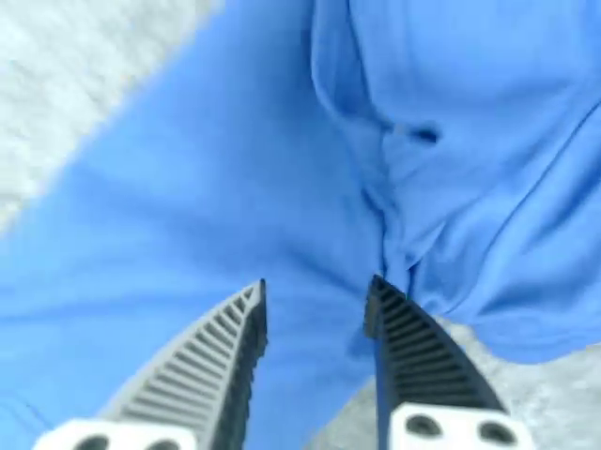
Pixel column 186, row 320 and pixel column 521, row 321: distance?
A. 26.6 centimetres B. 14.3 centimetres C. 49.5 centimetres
B
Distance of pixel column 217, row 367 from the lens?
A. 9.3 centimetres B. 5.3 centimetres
A
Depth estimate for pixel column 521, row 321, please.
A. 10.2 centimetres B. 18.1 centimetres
B
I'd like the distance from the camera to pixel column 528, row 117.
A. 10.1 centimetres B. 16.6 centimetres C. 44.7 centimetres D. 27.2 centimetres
B
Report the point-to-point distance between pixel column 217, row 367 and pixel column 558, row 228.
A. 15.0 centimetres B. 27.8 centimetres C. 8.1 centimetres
A
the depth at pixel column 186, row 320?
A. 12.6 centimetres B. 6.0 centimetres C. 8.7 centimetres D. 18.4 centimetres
D
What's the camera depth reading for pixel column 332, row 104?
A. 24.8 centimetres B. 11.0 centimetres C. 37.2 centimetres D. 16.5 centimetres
D
